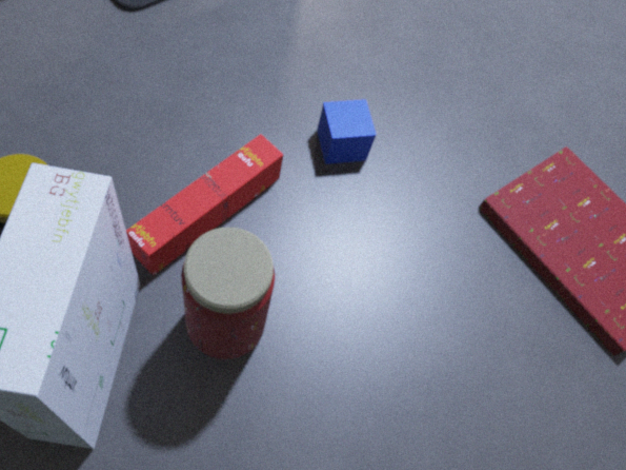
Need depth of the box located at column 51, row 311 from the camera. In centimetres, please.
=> 38.9
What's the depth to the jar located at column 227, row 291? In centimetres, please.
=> 48.5
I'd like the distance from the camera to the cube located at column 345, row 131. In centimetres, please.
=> 68.6
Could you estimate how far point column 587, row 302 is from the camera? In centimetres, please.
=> 66.5
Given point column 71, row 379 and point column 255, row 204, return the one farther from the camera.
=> point column 255, row 204
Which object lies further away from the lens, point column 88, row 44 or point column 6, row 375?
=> point column 88, row 44
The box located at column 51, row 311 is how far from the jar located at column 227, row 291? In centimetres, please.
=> 14.0
